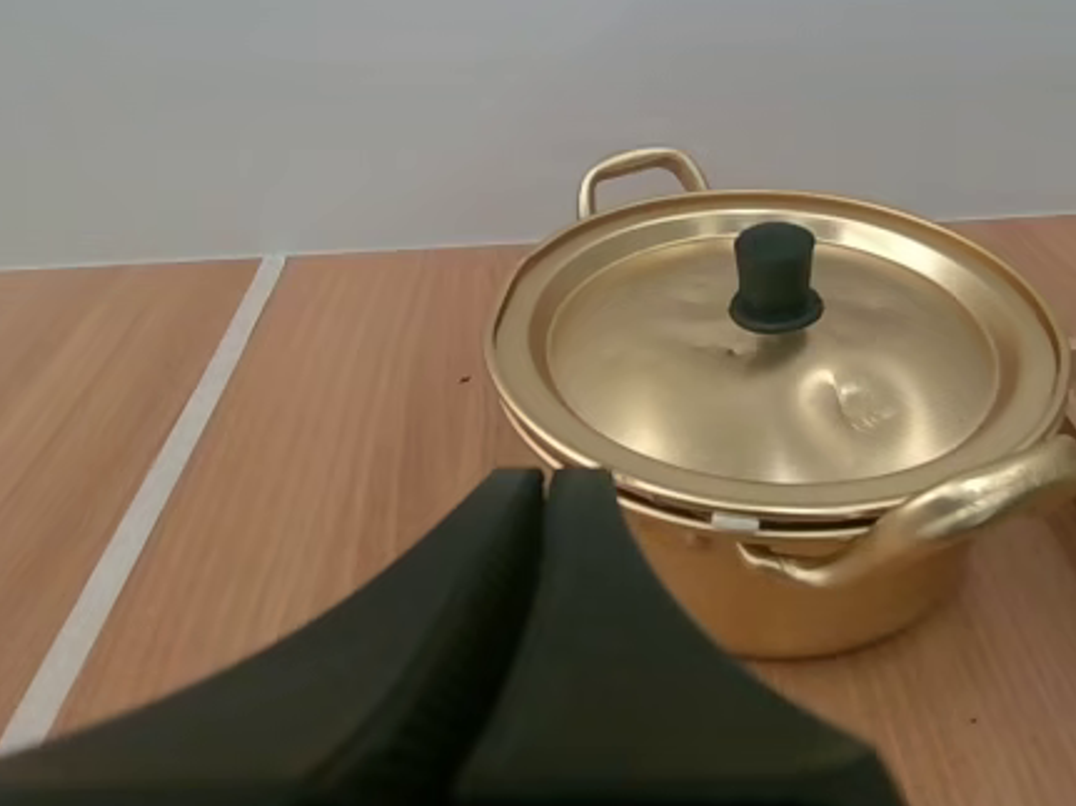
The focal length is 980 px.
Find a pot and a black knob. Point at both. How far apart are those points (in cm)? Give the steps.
Pot: pixel (817, 388), depth ~ 26.2 cm
Black knob: pixel (772, 305), depth ~ 28.1 cm
Gap across the image ~ 2.3 cm
Depth gap = 28.1 - 26.2 = 1.9 cm
Total distance = sqrt(gap across the image**2 + depth gap**2) = sqrt(2.3**2 + 1.9**2) = 3.0 cm
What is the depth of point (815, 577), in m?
0.23
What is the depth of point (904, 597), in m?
0.26
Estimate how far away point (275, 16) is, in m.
0.44
